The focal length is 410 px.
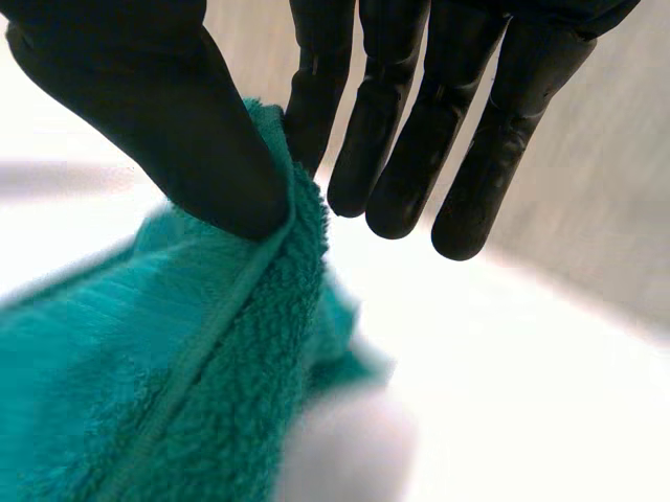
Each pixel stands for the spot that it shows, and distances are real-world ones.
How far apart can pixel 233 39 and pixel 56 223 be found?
57.2cm

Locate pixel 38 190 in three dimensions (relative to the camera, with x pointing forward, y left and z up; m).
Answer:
(0.427, 0.306, 0.059)

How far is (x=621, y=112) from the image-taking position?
0.537 m

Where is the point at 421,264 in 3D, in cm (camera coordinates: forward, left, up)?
(54.0, -11.8, -2.2)

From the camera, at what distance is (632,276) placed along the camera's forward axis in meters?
0.573

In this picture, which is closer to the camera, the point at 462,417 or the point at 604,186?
the point at 462,417

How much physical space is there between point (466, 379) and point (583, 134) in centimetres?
40.3

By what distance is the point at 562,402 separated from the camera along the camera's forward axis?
37.8 centimetres

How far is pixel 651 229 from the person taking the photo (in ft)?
1.805

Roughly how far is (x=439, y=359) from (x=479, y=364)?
0.144ft

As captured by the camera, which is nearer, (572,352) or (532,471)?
(532,471)

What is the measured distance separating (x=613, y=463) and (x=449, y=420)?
0.136 meters

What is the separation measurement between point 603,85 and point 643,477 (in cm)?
46.6

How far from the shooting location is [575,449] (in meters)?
0.331

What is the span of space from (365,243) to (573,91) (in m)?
0.352

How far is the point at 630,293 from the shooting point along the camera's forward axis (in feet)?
1.899

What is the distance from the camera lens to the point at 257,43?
30.86 inches

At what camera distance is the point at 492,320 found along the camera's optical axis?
0.473 m

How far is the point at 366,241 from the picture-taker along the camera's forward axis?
21.61 inches

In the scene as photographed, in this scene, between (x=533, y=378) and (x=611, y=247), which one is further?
(x=611, y=247)

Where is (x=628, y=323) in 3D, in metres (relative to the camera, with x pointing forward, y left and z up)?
(0.588, -0.428, -0.110)
